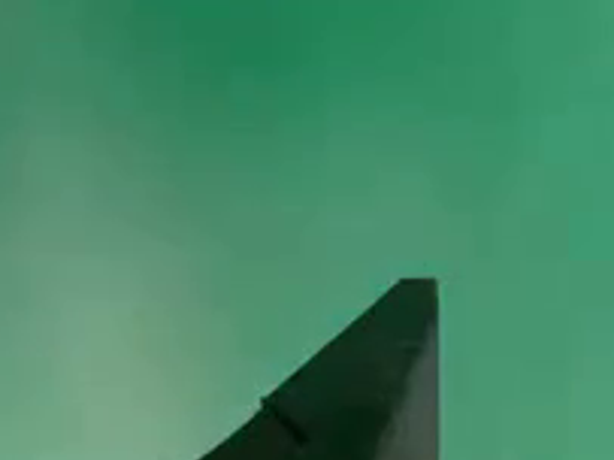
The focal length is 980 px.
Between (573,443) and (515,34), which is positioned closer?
(515,34)

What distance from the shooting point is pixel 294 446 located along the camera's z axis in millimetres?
71

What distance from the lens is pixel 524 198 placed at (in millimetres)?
162

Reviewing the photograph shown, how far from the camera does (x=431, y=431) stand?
90 mm

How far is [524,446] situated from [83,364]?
0.255 feet

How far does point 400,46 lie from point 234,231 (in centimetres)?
3.8

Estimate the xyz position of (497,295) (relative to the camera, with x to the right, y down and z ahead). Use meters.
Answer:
(0.033, 0.011, 0.167)

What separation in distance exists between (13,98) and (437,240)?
0.067m

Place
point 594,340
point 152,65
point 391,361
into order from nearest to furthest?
point 391,361
point 152,65
point 594,340

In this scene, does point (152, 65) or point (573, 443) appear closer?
point (152, 65)

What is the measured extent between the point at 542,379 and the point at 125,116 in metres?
0.085

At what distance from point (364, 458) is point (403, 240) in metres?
0.095

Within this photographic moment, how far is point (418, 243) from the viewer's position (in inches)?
6.37

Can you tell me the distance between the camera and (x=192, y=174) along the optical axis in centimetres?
15.3

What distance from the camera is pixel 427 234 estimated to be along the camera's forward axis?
0.530 ft

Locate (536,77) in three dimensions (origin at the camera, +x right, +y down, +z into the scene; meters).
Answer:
(0.037, -0.025, 0.155)

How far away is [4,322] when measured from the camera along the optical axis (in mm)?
157

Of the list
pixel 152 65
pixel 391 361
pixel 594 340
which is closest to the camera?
pixel 391 361

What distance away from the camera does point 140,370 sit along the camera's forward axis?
0.163 m

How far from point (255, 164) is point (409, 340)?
71 millimetres

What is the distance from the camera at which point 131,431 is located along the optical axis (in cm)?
16.6

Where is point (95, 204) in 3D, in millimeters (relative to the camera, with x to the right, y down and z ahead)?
(-30, -4, 153)
